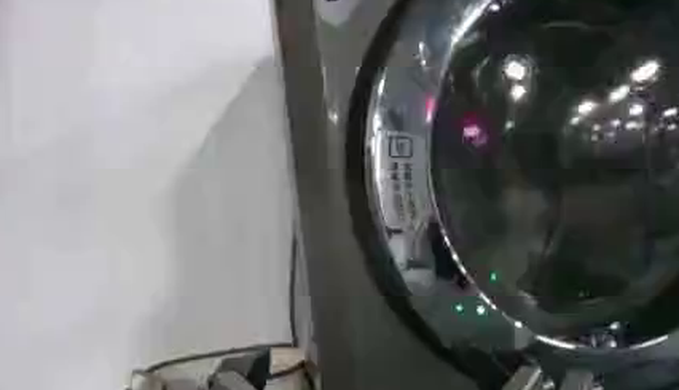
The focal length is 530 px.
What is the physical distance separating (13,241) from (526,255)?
1.33m

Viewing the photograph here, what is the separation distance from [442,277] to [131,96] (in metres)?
1.17

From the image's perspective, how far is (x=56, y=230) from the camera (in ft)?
4.60

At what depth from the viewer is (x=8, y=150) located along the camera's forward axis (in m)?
1.41

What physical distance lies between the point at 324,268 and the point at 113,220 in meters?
0.99

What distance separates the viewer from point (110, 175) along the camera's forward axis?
1.43 metres

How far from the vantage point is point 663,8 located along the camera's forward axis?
0.63m

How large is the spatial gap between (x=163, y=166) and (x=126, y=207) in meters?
0.15

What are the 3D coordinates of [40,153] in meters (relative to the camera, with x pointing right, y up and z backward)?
(-0.791, 0.107, -1.418)

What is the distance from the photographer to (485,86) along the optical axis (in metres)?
0.61

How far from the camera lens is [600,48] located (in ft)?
2.09

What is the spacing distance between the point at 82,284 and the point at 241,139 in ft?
1.88

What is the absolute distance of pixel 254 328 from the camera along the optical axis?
55.58 inches

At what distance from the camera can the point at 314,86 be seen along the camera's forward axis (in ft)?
2.01

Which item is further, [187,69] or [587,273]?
[187,69]

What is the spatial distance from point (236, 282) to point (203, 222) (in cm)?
18.7

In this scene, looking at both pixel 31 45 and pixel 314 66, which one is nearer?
pixel 314 66

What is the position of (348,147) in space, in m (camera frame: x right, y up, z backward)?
(0.010, 0.052, -0.599)

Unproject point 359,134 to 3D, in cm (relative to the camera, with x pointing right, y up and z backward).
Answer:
(2.2, 6.5, -58.5)

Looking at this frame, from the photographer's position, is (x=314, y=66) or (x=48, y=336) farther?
(x=48, y=336)

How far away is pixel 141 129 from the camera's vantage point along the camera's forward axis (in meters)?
1.44
